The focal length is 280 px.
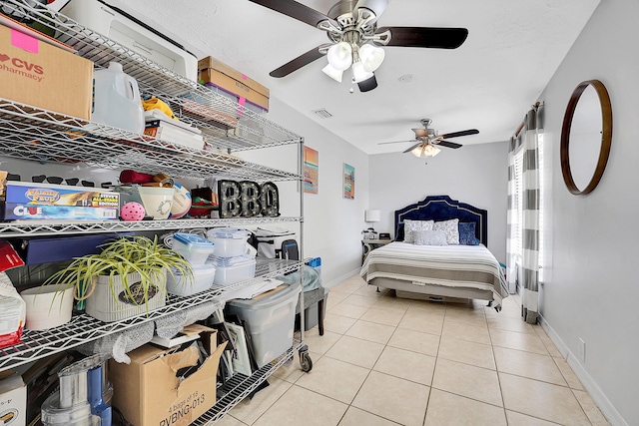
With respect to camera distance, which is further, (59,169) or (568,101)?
(568,101)

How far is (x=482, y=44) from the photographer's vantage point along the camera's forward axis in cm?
207

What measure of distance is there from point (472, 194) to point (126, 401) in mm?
5368

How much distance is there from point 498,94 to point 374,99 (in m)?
1.29

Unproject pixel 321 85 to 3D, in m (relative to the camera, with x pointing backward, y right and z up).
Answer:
(-2.73, 0.02, 1.25)

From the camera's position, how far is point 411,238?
15.4ft

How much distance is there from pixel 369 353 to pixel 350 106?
102 inches

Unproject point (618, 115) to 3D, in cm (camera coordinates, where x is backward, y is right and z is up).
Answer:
(-148, 159, 52)

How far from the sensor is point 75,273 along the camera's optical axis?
3.36ft

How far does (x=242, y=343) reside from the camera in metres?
1.51

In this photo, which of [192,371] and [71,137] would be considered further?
[192,371]

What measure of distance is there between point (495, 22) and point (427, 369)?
2.42 meters

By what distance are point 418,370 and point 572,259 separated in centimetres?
139

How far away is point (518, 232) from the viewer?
4039 mm

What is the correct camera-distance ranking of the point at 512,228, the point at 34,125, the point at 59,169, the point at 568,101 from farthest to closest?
the point at 512,228 → the point at 568,101 → the point at 59,169 → the point at 34,125

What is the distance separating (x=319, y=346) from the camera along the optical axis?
2336mm

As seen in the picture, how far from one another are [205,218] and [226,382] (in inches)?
37.1

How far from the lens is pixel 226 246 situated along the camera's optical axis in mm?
1554

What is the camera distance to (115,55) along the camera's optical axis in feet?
3.72

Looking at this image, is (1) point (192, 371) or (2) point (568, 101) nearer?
(1) point (192, 371)

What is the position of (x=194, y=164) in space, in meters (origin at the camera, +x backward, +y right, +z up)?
(-1.50, -0.68, 0.26)

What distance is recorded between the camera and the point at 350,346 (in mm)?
2344

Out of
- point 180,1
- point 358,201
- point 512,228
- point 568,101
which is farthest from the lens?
point 358,201
